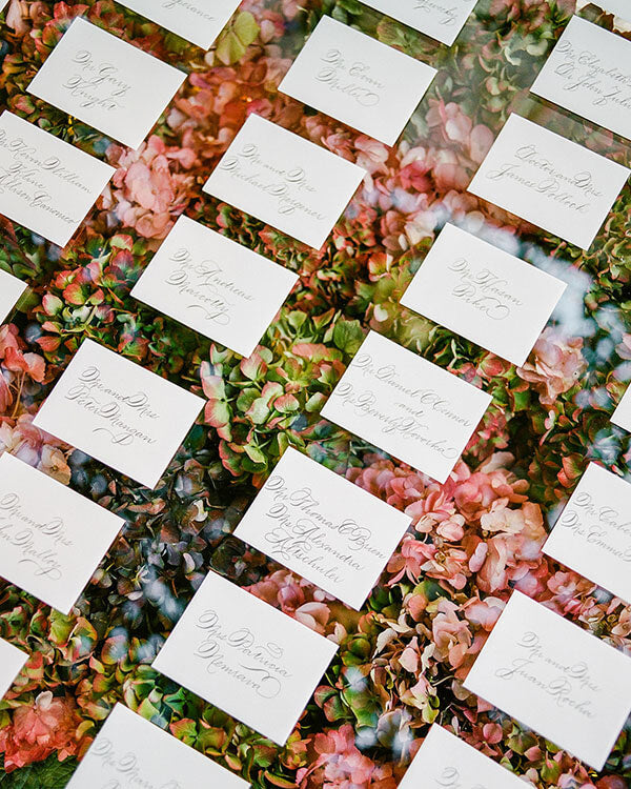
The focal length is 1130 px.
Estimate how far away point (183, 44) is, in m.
0.73
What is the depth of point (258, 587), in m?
0.65
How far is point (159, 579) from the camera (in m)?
0.65
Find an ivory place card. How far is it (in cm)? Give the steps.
Position in the image: (245, 656)
Opposite edges: (180, 619), (310, 696)
Span in the image = sqrt((310 - 180)^2 + (696 - 619)^2) = 151 px
True span: about 8.6 cm
Distance = focal length * true span / span in the image = 1130 * 8.6 / 151 = 64.4 cm
